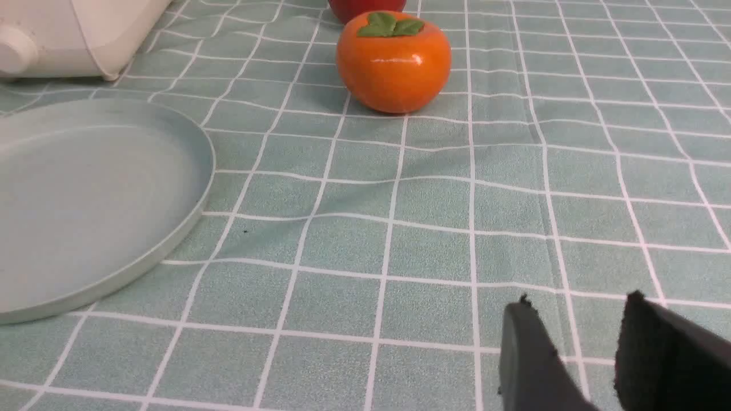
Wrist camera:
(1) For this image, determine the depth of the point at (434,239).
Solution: 293 millimeters
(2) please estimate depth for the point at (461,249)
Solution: 288 millimeters
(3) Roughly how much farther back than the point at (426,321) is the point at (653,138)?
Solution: 110 millimeters
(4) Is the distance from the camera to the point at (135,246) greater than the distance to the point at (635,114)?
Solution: no
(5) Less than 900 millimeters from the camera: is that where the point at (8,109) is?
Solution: yes
